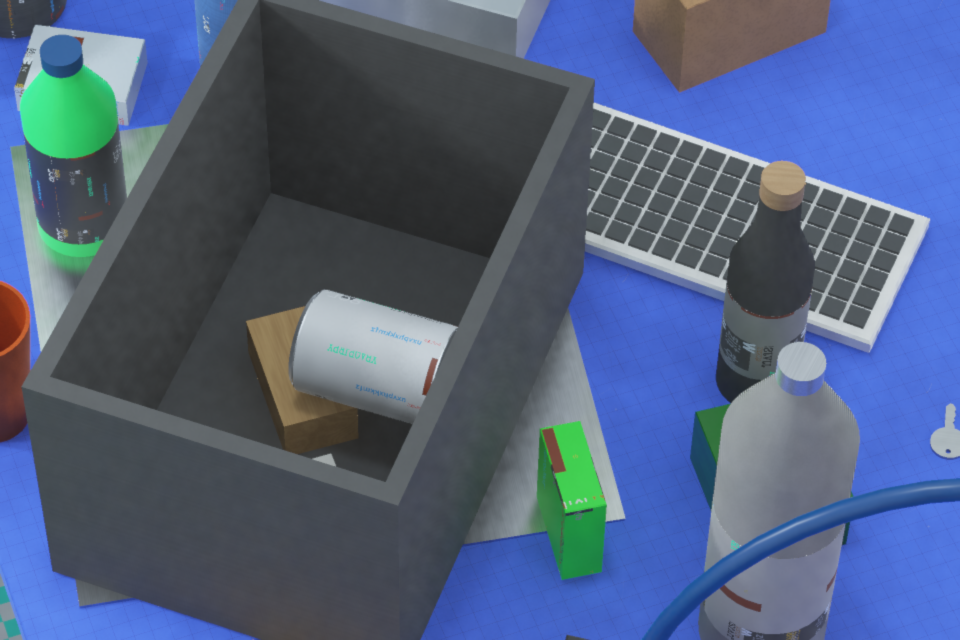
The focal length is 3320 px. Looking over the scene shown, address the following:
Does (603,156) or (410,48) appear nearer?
(410,48)

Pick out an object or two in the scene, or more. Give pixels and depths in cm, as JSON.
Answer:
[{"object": "bottle", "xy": [772, 484], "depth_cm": 208.5}, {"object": "box", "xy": [571, 500], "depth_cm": 225.2}]

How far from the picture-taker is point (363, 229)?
249.7cm

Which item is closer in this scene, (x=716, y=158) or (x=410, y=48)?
(x=410, y=48)

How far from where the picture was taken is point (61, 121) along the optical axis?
236.8cm

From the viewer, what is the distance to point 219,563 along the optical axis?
7.292ft

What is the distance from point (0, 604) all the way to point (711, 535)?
133.3 centimetres

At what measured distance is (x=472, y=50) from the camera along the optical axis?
231.7cm

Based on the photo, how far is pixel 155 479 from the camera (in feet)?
7.113

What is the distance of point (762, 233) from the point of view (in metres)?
2.271

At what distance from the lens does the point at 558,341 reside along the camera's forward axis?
2.440 metres

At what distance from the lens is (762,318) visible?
2318 millimetres

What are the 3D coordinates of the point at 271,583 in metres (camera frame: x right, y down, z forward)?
(-0.139, 0.176, 2.218)

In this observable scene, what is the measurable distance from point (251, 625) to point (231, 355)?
0.240m

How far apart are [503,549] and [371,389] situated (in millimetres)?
150

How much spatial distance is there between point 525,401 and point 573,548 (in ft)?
0.514

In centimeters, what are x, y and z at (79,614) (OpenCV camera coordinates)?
(-27.7, 20.4, 229.7)
